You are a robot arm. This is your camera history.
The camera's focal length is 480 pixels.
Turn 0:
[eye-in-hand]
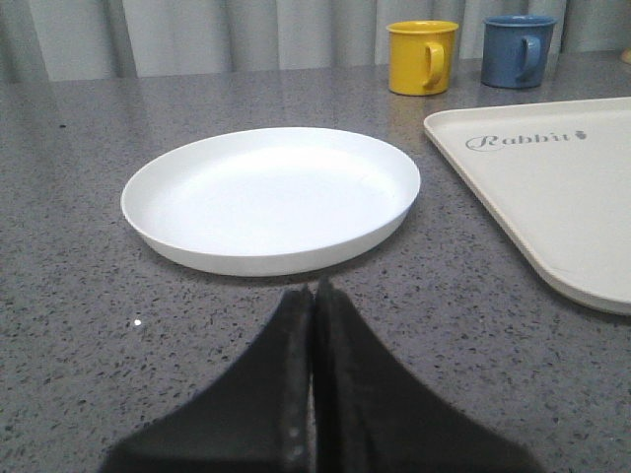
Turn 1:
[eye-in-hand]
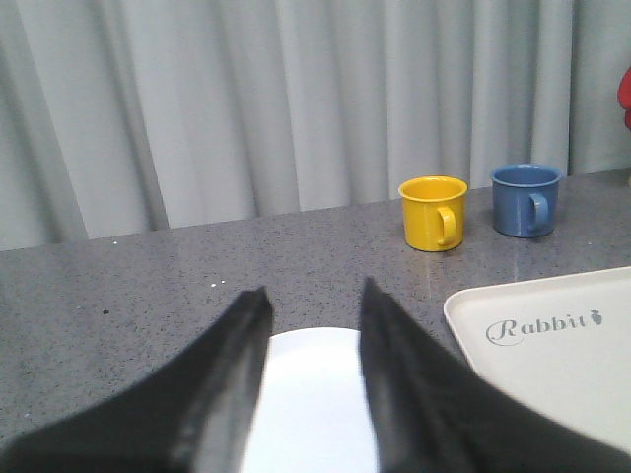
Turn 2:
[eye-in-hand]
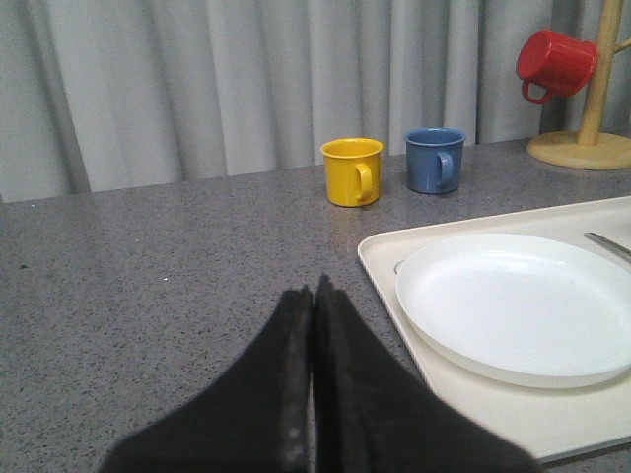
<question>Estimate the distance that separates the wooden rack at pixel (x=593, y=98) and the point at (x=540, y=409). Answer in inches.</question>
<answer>21.7 in</answer>
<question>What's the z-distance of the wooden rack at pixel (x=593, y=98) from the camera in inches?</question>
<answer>27.4 in</answer>
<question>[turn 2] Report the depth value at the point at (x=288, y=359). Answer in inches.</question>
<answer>3.3 in</answer>
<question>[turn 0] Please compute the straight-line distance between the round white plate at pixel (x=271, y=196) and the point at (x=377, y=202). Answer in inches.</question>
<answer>2.9 in</answer>
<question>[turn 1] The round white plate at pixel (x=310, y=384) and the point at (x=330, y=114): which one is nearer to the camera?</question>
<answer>the round white plate at pixel (x=310, y=384)</answer>
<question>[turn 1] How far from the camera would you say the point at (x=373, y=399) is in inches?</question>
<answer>4.1 in</answer>
